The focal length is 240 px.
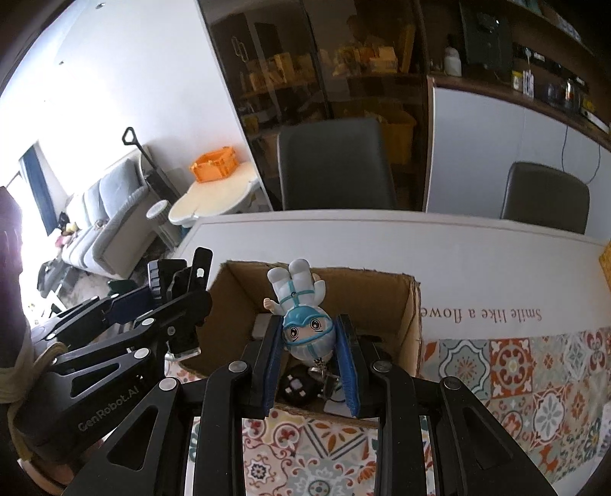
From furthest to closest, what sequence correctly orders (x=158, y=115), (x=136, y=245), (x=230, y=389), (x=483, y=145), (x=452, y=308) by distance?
(x=136, y=245)
(x=158, y=115)
(x=483, y=145)
(x=452, y=308)
(x=230, y=389)

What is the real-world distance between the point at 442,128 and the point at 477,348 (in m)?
0.759

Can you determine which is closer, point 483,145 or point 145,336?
point 145,336

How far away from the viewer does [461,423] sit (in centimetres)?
4.5

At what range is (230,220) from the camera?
0.618 metres

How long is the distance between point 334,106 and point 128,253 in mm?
1828

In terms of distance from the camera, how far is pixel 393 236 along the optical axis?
0.459 meters

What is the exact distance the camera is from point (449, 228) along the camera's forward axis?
17.33 inches

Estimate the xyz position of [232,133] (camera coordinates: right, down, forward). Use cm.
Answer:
(-50.8, -85.4, 133.3)

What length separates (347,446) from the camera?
0.242 meters

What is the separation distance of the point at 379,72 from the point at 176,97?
1333 millimetres

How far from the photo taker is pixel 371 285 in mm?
247

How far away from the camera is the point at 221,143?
1404 mm

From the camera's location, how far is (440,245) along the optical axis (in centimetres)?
41.9

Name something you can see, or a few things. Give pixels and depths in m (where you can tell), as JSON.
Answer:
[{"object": "open cardboard box", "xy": [414, 305], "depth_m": 0.209}, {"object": "patterned mat", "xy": [514, 367]}]

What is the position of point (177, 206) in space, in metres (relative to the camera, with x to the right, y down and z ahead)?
(-0.838, -0.356, 1.307)

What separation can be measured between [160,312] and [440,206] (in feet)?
3.553

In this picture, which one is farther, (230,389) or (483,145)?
(483,145)
